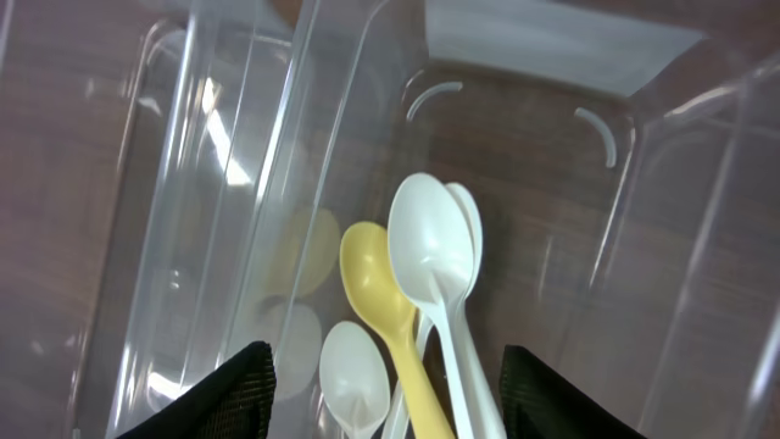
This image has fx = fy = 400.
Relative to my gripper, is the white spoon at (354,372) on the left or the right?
Left.
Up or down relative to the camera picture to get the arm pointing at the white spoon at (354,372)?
Down.
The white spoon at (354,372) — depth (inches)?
7.7 inches.
